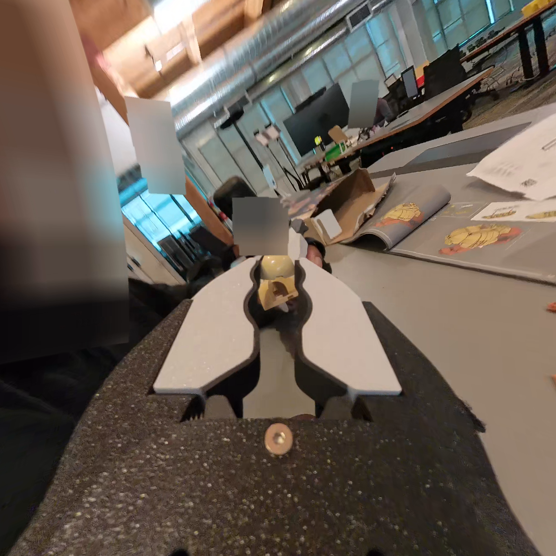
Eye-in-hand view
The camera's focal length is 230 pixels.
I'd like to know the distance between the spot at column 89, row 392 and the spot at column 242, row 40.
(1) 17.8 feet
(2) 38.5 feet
(1)
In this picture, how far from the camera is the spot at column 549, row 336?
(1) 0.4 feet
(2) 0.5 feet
(2)
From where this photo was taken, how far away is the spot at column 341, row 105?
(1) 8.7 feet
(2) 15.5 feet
(2)
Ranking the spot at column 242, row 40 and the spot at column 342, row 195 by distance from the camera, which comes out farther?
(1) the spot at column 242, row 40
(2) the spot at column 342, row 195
(1)
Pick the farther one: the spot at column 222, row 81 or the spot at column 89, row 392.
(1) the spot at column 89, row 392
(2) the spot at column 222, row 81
(2)
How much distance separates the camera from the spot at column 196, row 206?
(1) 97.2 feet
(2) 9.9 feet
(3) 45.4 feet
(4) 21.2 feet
(2)
